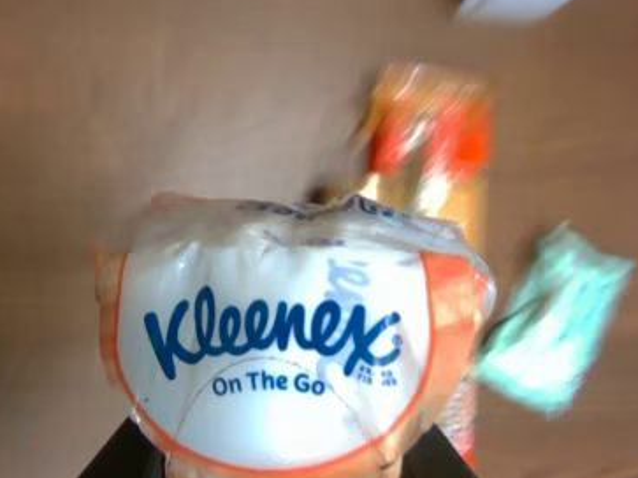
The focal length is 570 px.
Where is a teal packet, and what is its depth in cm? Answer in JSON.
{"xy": [547, 336], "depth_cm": 43.0}
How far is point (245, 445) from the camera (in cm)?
6.7
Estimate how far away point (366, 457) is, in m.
0.067
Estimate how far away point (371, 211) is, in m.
0.078
